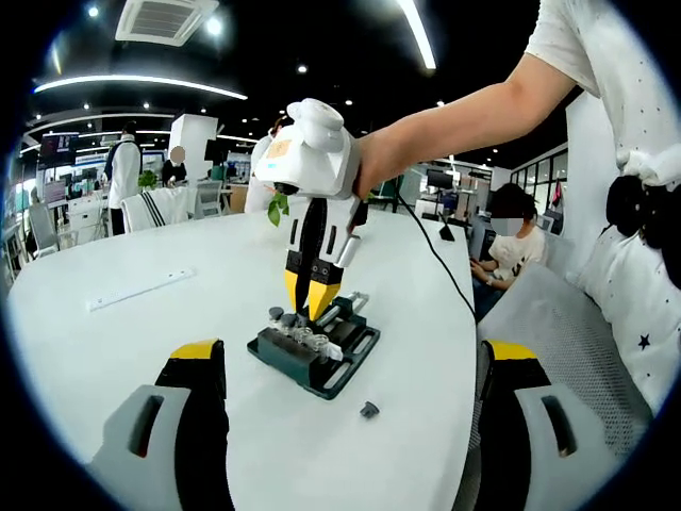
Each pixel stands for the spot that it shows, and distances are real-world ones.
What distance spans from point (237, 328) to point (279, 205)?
0.478 metres

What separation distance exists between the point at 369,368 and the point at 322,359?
75 millimetres

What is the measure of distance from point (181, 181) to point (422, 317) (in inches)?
157.94

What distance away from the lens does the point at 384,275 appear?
584 mm

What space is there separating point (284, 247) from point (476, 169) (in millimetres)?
6151

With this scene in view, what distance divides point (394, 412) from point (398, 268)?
0.474m

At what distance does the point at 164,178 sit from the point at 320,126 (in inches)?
156.45

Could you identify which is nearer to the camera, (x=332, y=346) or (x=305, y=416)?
(x=305, y=416)

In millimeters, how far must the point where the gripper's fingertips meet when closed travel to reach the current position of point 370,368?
183

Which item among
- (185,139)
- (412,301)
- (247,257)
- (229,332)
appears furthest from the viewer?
(185,139)

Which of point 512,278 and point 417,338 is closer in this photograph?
point 417,338

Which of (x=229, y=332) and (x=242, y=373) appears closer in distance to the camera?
(x=242, y=373)

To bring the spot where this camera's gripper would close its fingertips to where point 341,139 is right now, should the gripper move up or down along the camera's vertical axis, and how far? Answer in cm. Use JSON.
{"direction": "up", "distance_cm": 13.9}

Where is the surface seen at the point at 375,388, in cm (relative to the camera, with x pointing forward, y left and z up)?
(23.2, -3.4, -17.0)

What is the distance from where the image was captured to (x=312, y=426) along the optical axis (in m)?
0.171

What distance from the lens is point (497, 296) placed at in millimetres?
921

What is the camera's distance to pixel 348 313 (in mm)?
336

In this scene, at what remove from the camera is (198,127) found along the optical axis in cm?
360.6

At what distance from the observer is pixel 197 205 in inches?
39.66

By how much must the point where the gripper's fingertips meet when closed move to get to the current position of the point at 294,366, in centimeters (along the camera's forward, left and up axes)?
(10.3, 6.1, -7.3)

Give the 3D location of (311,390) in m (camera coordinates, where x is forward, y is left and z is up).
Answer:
(0.214, 0.040, -0.160)

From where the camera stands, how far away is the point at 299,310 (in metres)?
0.236

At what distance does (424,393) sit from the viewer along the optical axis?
22.3cm

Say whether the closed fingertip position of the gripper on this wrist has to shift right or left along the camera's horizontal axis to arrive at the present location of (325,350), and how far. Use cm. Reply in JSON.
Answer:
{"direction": "left", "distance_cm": 2.8}

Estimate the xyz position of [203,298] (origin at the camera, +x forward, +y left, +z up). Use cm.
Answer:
(36.0, 27.4, -9.7)

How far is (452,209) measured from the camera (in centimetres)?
438.6

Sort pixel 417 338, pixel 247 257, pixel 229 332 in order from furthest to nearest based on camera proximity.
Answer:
pixel 247 257 > pixel 417 338 > pixel 229 332
